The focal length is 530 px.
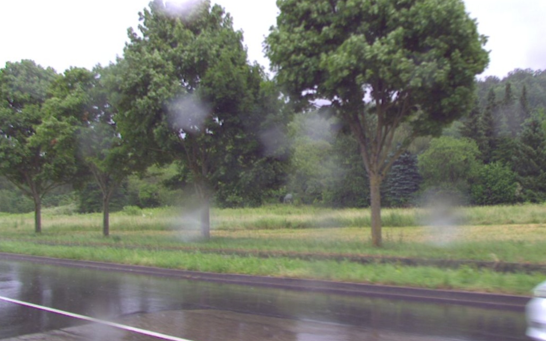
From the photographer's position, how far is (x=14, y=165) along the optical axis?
36.5 m

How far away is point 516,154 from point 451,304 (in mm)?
60767

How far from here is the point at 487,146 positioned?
67.8 m

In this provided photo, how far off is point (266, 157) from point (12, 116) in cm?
1984

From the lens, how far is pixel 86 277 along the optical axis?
743 inches

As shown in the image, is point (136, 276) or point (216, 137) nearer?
point (136, 276)

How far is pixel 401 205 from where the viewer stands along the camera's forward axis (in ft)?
231

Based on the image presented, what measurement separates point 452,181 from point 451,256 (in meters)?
54.7

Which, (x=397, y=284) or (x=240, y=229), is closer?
(x=397, y=284)

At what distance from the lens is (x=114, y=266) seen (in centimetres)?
1755

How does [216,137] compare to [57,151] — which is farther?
[57,151]

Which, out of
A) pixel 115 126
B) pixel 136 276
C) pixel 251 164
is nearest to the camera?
pixel 136 276

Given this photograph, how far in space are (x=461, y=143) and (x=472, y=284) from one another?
5906 cm

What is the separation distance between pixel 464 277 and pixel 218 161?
1528 cm

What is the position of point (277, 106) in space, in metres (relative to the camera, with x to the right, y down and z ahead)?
(0.26, -2.73, 24.06)

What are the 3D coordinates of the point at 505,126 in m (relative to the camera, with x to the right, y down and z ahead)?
(29.51, -5.44, 65.58)

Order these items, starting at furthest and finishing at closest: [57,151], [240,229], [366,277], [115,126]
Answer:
1. [240,229]
2. [57,151]
3. [115,126]
4. [366,277]

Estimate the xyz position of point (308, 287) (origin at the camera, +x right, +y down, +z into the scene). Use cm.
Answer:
(82, 261, 1207)

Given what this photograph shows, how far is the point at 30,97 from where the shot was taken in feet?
122

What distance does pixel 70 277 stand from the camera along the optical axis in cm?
2002

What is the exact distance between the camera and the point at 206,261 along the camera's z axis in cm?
1565

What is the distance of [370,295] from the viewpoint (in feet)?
35.9

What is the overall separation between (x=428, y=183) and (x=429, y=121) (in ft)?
169
